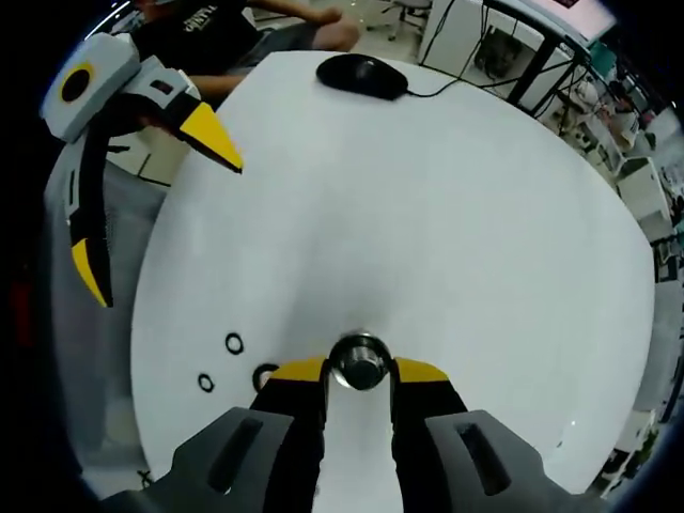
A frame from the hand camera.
- So how far is the surface at (x=368, y=151) from the surface at (x=423, y=245) in cm?
- It comes to 10.1 cm.
- Which object has the greater depth, the surface at (x=350, y=360) or the black mouse at (x=362, y=73)?
- The black mouse at (x=362, y=73) is further away.
- 10 cm — is the surface at (x=419, y=143) closer than that to the camera?
- no
